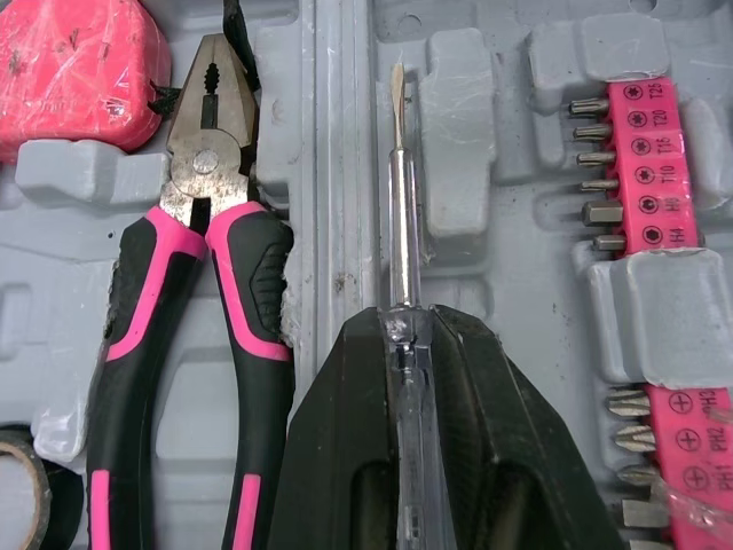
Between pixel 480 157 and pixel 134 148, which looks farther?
pixel 134 148

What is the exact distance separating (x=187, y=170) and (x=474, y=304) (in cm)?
8.8

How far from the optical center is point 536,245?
0.117m

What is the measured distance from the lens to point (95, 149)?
0.435 ft

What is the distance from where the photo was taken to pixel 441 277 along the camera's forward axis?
0.118m

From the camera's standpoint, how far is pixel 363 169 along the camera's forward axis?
0.385 ft

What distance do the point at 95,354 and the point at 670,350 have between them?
0.140 metres

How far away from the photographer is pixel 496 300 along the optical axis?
114 mm

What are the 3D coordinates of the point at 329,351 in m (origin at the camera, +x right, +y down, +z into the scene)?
(-0.009, 0.018, 0.108)

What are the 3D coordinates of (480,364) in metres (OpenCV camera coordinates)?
(0.018, 0.015, 0.074)

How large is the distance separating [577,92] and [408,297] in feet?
0.243

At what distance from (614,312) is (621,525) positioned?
0.049 meters

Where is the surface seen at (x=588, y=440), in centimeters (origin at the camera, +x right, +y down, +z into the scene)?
(5.2, 3.9, 10.6)

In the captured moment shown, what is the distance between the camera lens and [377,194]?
11.7 centimetres

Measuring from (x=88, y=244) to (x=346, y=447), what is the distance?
0.115 m

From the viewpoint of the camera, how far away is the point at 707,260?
0.103 meters

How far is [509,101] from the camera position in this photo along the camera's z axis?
5.06 inches

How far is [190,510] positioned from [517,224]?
11.1 cm

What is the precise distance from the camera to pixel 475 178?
0.117m
